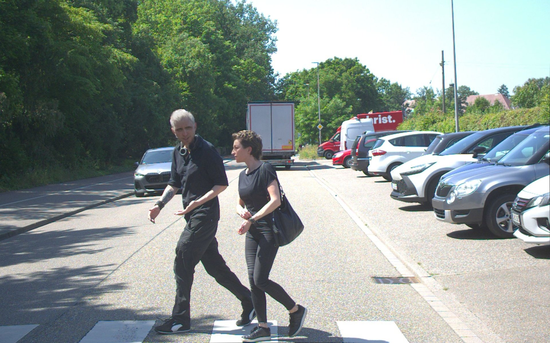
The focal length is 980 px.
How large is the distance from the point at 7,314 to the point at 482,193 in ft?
24.1

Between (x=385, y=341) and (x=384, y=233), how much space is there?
8910mm

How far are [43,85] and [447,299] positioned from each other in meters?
31.3

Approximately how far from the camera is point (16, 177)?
34309mm

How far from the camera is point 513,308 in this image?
29.3 ft

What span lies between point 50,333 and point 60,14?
40069 millimetres

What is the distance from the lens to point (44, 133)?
142ft

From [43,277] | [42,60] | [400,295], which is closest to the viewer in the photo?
[400,295]

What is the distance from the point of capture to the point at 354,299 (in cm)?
970

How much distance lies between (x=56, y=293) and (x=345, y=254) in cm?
454

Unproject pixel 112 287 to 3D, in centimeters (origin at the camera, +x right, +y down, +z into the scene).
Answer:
(-175, 129, 1069)

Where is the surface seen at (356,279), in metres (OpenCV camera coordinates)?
(0.96, 1.27, 11.23)

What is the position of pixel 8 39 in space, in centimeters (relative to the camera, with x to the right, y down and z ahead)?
(-975, -471, 3618)

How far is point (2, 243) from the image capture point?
17.6 meters

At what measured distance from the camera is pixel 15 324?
8.69 m

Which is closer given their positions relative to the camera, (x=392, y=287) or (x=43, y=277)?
(x=392, y=287)

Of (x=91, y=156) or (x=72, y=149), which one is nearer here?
(x=72, y=149)

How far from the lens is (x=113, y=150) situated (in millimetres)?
54299

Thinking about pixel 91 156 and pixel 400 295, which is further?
pixel 91 156

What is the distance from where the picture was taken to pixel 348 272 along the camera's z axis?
38.7ft

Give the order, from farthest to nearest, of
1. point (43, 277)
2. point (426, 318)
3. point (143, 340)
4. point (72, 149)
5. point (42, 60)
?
point (72, 149)
point (42, 60)
point (43, 277)
point (426, 318)
point (143, 340)

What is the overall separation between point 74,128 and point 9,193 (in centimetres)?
1680

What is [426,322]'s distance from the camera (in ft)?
27.9
